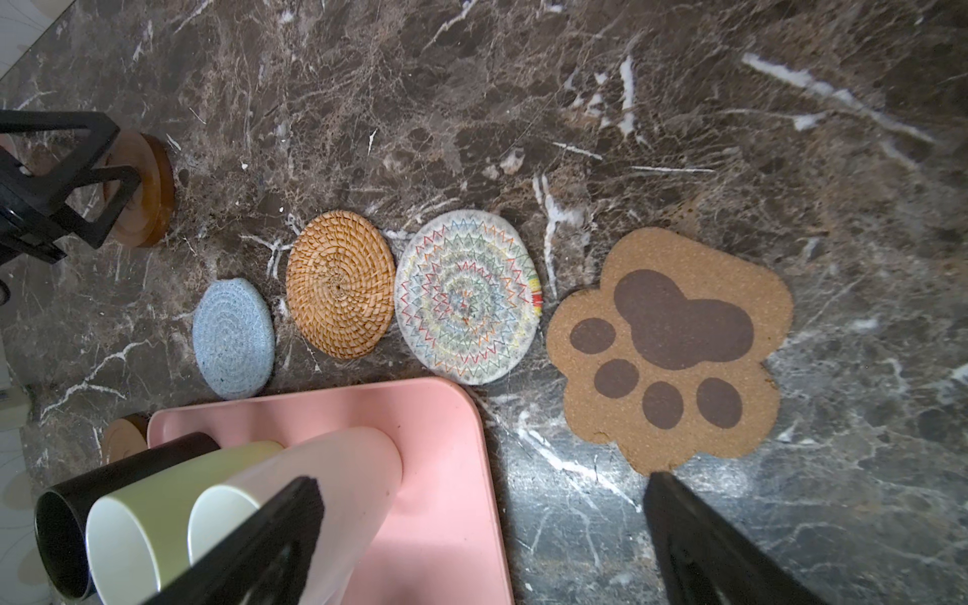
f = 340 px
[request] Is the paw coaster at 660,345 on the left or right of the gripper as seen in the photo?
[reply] Right.
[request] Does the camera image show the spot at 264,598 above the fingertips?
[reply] Nope.
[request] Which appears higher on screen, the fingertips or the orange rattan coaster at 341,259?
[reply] The orange rattan coaster at 341,259.
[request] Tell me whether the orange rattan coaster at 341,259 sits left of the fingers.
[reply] Yep.
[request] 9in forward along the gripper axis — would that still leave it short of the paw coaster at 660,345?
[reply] Nope.
